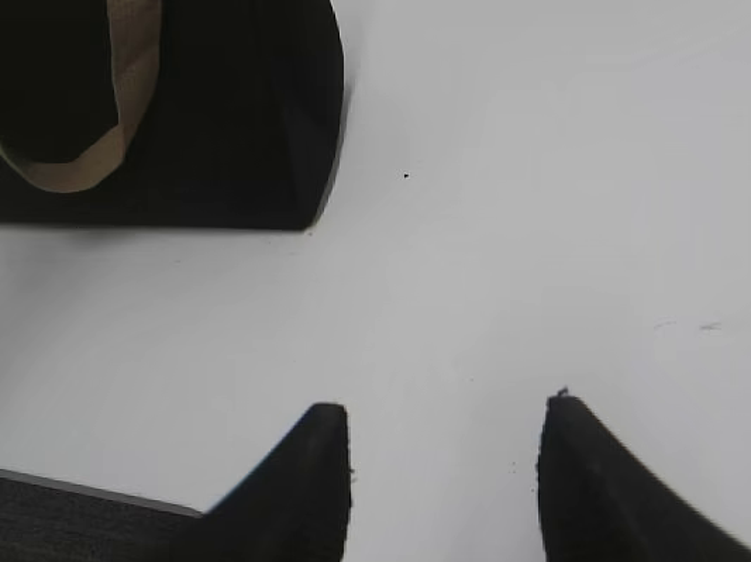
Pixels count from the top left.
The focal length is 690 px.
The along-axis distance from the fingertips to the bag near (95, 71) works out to 29.8 centimeters.
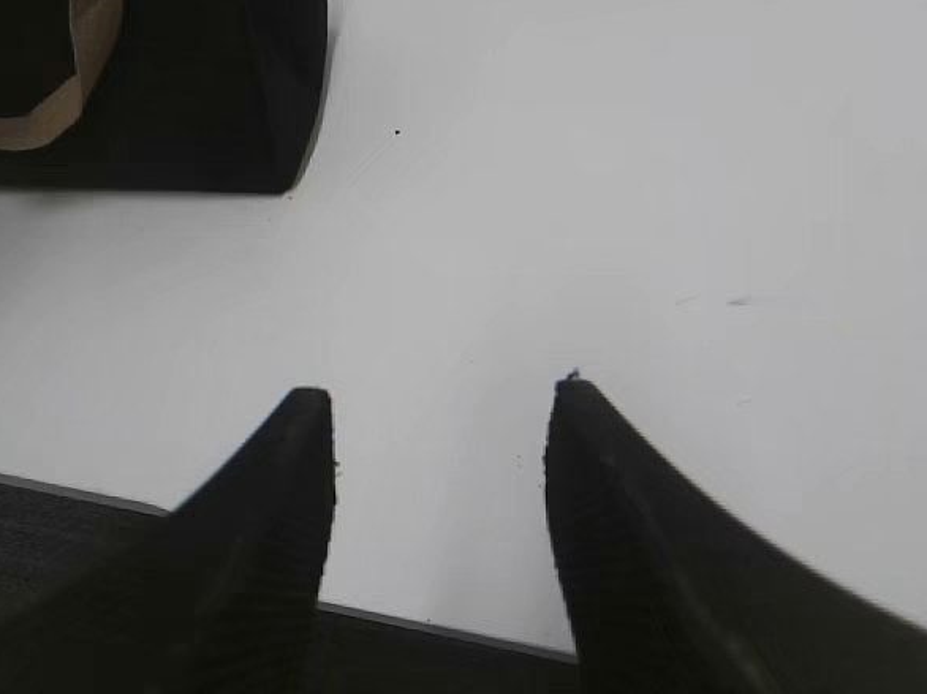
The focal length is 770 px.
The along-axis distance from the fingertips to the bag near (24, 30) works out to 30.2 centimeters.
